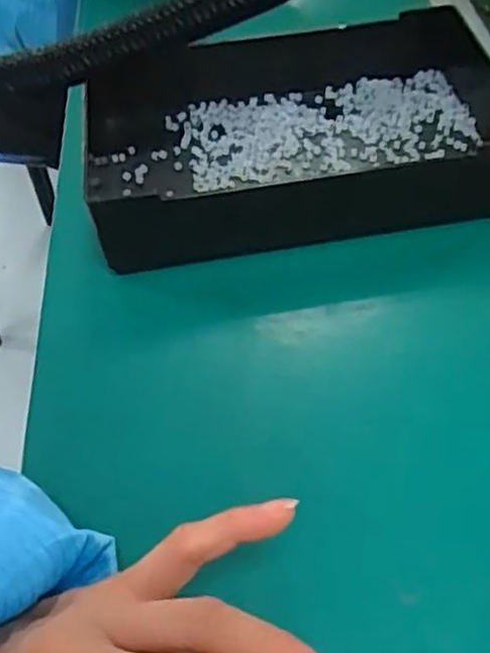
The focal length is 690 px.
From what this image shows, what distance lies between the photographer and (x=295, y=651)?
0.202 metres

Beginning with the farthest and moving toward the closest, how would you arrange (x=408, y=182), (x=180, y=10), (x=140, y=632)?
1. (x=180, y=10)
2. (x=408, y=182)
3. (x=140, y=632)

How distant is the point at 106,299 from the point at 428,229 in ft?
0.650

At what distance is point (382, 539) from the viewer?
0.303 metres

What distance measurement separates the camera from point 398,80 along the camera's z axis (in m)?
0.498

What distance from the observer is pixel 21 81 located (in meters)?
0.930

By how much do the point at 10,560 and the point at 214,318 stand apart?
0.188 metres

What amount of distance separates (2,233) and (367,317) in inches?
50.51

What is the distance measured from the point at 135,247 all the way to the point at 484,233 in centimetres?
21.0

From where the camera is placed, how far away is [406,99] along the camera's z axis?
1.619 feet

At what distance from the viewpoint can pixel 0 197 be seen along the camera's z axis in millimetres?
1499

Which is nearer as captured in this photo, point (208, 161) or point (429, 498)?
point (429, 498)

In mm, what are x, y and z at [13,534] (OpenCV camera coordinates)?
(-82, 74, 252)

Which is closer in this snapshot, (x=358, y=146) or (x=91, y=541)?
(x=91, y=541)

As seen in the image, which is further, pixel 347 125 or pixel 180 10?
pixel 180 10

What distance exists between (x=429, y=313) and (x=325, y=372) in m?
0.067

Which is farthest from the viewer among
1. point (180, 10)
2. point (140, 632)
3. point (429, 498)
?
point (180, 10)

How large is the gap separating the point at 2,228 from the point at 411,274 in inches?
50.34

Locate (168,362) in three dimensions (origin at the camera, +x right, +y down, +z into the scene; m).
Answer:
(-0.043, 0.021, 0.392)

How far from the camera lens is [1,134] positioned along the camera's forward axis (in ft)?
3.191

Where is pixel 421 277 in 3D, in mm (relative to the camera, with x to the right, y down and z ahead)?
(102, -29, 394)

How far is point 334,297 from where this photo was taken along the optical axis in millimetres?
395

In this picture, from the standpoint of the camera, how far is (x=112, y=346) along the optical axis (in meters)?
0.397
